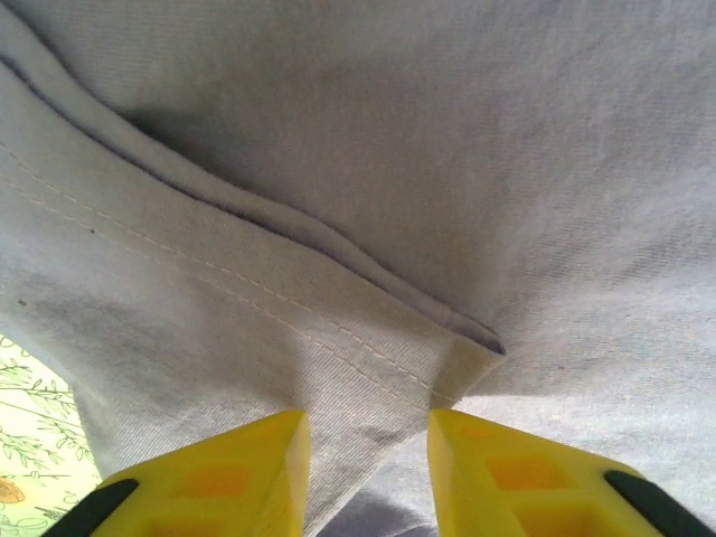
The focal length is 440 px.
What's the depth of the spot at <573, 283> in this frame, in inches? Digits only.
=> 3.3
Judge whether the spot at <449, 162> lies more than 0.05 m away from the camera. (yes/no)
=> yes
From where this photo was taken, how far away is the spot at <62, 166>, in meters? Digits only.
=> 0.085
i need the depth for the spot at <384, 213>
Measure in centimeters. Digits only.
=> 8.1
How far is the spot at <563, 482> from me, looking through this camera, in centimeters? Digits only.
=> 6.3
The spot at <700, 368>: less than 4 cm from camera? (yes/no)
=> no
